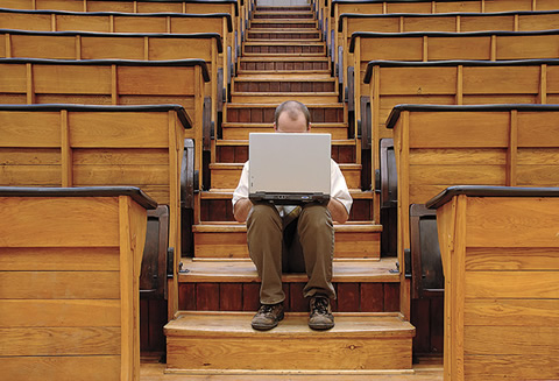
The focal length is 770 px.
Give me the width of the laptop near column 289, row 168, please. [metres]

0.315 metres

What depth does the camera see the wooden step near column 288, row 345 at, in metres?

3.112 metres

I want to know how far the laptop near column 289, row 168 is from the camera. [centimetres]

302.0 centimetres

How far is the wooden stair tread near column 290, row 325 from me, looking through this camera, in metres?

3.203 metres

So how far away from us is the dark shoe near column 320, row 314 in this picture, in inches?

125.2 inches

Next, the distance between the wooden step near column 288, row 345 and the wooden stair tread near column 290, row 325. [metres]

0.112 metres

